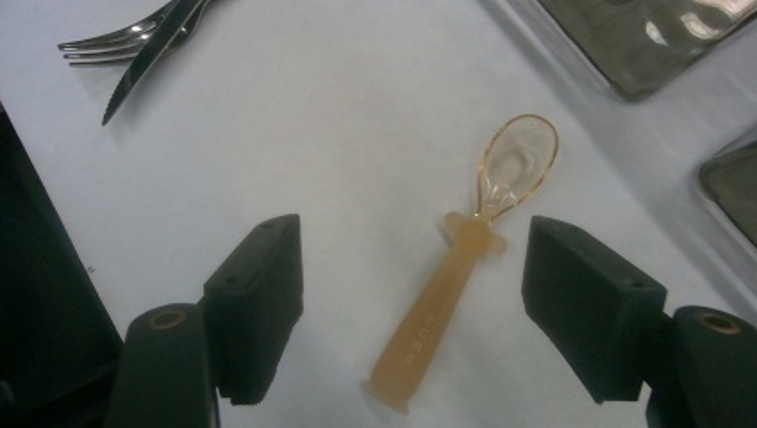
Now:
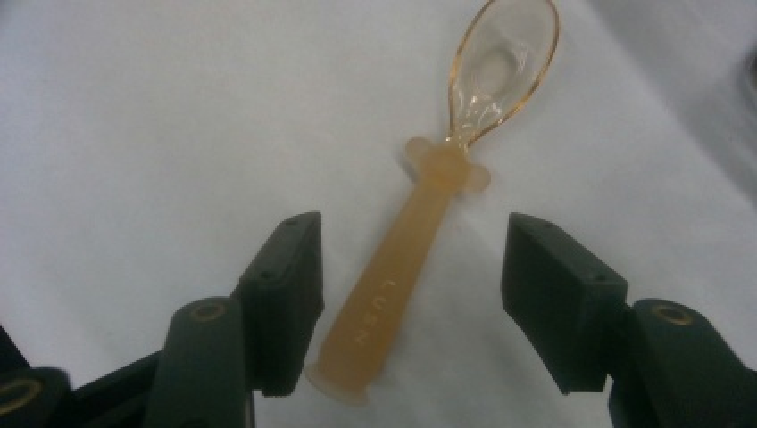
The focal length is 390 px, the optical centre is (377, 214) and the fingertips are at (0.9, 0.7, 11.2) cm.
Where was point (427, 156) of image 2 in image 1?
[461, 226]
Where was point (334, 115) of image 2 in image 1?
[391, 191]
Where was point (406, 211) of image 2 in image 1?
[443, 266]
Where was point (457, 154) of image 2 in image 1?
[483, 226]
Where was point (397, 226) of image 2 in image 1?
[436, 277]
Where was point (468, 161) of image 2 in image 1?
[491, 232]
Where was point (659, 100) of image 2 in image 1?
[632, 196]
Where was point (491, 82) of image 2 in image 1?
[509, 175]
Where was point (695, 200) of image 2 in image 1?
[662, 272]
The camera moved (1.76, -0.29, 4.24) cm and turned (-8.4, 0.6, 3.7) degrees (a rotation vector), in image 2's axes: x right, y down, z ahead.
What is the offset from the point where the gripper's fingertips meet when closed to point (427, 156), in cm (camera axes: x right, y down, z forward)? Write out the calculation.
Match in image 1: (461, 226)
Lens distortion: small
Without the rotation = (461, 226) rotated by (8.4, -0.6, -3.7) degrees = (456, 163)
Shift in x = 456 − 427 = 29 px
Pixels from centre = 456 − 377 = 79 px
Depth = (focal length × move right − pixels from centre × move ahead) ÷ shift = (390 × 1.76 − 79 × 4.24) ÷ 29 = (686.4 − 334.96) ÷ 29 = 351.44 ÷ 29 = 12.1 cm
Right of the camera = (x − centre x) × depth ÷ focal length = (427 − 377) × 12.1 ÷ 390 = 1.6 cm
Down from the camera = (y − centre y) × depth ÷ focal length = (156 − 214) × 12.1 ÷ 390 = -1.8 cm
From the fingertips = (right, down, depth) − fingertips = (1.6, -1.8, 12.1) − (0.9, 0.7, 11.2) = (0.7, -2.5, 0.9) cm
Between the fingers? no
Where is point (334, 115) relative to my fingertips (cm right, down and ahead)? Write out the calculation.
Match in image 1: (391, 191)
Lens distortion: small
Without the rotation = (391, 191) rotated by (8.4, -0.6, -3.7) degrees = (384, 132)
Shift in x = 384 − 334 = 50 px
Pixels from centre = 384 − 377 = 7 px
Depth = (focal length × move right − pixels from centre × move ahead) ÷ shift = (390 × 1.76 − 7 × 4.24) ÷ 50 = (686.4 − 29.68) ÷ 50 = 656.72 ÷ 50 = 13.1 cm
Right of the camera = (x − centre x) × depth ÷ focal length = (334 − 377) × 13.1 ÷ 390 = -1.4 cm
Down from the camera = (y − centre y) × depth ÷ focal length = (115 − 214) × 13.1 ÷ 390 = -3.3 cm
From the fingertips = (right, down, depth) − fingertips = (-1.4, -3.3, 13.1) − (0.9, 0.7, 11.2) = (-2.3, -4.0, 1.9) cm
Between the fingers? no
